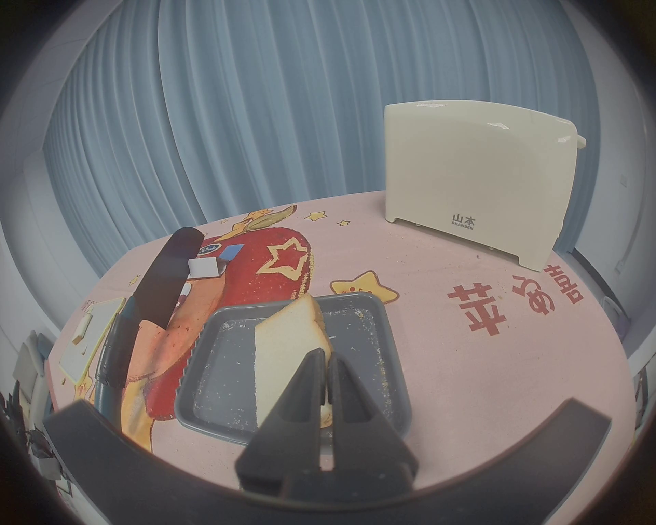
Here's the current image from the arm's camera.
Q1. depth of the cream toaster near <477, 173>
Give it in millimeters. No need to be exact.
A1. Approximately 133 millimetres

Q2. From where this photo was taken, how far away is the grey plate near <368, 335> (millimeters)? No need to be exact.
A2. Approximately 120 millimetres

Q3. The point at <196, 201> vs the point at <461, 150>, which is nearer the lens?
A3. The point at <461, 150>

Q4. Does the point at <257, 290> lie beyond 400 millimetres of the camera?
A4. No

Q5. What's the z-distance of the point at <263, 238> from the camera (millimeters)? No need to be exact.
A5. Approximately 290 millimetres

Q6. What is the depth value of the point at <335, 191> (millimeters)? No need to be exact.
A6. Approximately 867 millimetres

Q7. Give me the range from the camera to the point at <246, 366>. Give it in millimeters. No need to be exact.
A7. Approximately 114 millimetres

